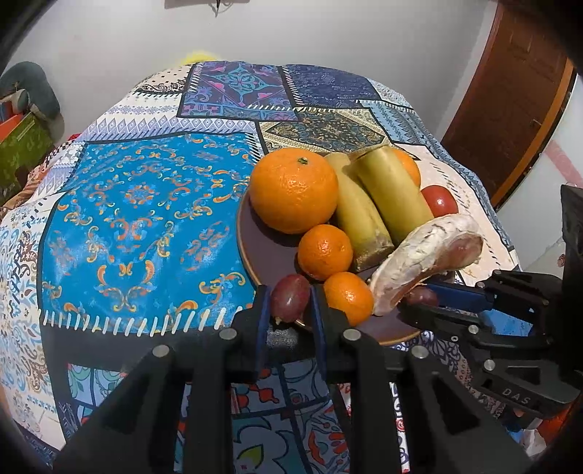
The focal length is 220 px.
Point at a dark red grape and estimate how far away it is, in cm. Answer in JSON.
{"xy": [290, 295], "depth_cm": 11.3}
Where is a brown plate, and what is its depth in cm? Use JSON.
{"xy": [268, 252], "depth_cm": 15.8}
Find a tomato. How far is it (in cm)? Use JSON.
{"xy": [440, 199], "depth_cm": 16.4}
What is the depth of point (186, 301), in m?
0.131
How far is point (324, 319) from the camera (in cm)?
8.9
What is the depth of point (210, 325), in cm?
12.5
